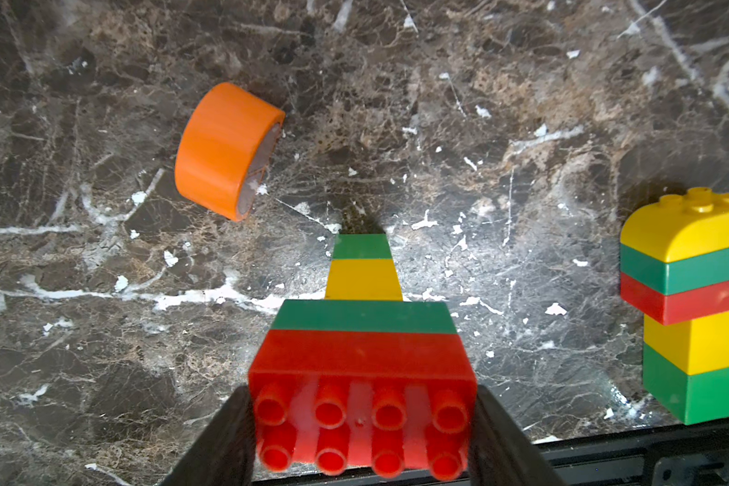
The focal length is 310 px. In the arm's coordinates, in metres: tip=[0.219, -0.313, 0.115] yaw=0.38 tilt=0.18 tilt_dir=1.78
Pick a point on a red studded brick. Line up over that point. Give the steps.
Red studded brick: at (362, 358)
Spot straight below the gripper: (358, 404)
Offset right in the image ≈ 0.002 m
Offset up in the image ≈ 0.015 m
Image right, in the arm's axes = (cos(yaw), sin(yaw)) = (cos(0.38), sin(0.38)) = (0.929, 0.371)
Image up, in the arm's axes = (-sin(yaw), cos(yaw)) = (-0.371, 0.929)
Move = offset right × image right + offset up × image up = 0.002 × (0.929, 0.371) + 0.015 × (-0.371, 0.929) = (-0.004, 0.015) m
Goal = tip + move = (0.219, -0.313) + (-0.004, 0.015) = (0.215, -0.298) m
Length of the move = √((-0.004)² + 0.015²) = 0.016 m
Lined up before moving (within 0.02 m)? 0.016 < 0.02, so yes
